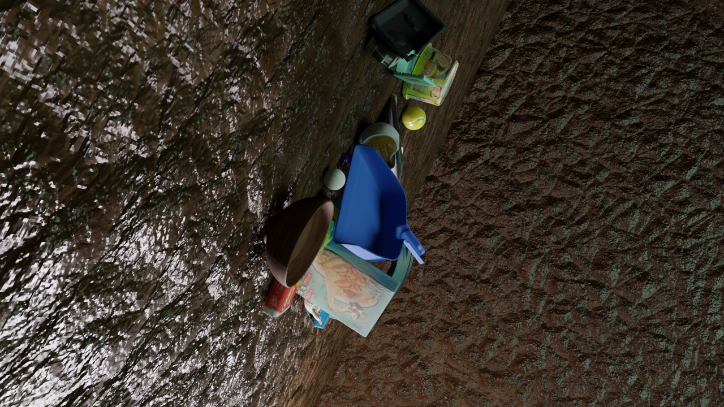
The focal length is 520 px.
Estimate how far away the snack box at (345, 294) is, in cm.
104.1
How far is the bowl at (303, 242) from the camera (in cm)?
79.7
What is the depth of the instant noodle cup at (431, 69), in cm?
128.9
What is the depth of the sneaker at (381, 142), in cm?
113.4
